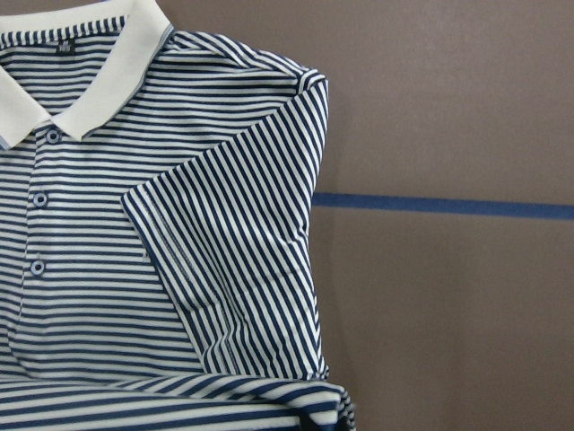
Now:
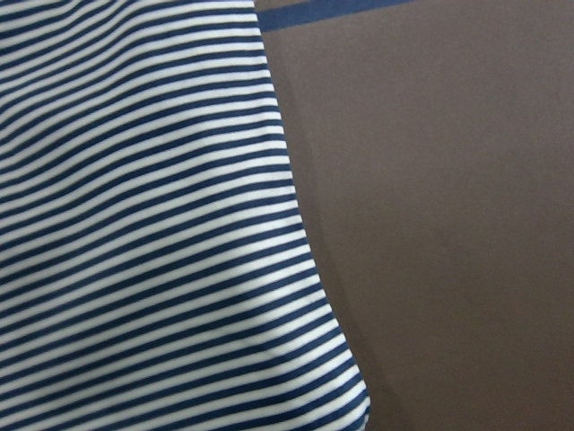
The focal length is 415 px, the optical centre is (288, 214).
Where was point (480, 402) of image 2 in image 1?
out of view
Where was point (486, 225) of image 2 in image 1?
[469, 372]
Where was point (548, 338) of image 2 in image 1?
out of view
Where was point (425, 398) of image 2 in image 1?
out of view
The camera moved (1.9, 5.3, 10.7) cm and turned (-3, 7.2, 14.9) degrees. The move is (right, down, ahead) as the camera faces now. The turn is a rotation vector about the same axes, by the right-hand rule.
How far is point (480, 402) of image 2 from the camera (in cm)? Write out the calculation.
In image 1: out of view, so can't triangulate
Depth by eye ≈ 16.6 cm
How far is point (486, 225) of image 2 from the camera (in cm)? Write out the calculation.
In image 1: (469, 372)
Lens distortion: small
Corrected for the turn = (469, 372) rotated by (3, -7.2, -14.9) degrees = (437, 299)
Parallax in y = 299 - 225 = 74 px
Pixels from centre = 299 - 214 = 85 px
Depth = (focal length * move down - pixels from centre * move ahead) / parallax = (415 * 5.3 - 85 * 10.7) / 74 = (2199.5 - 909.5) / 74 = 1290 / 74 = 17.4 cm
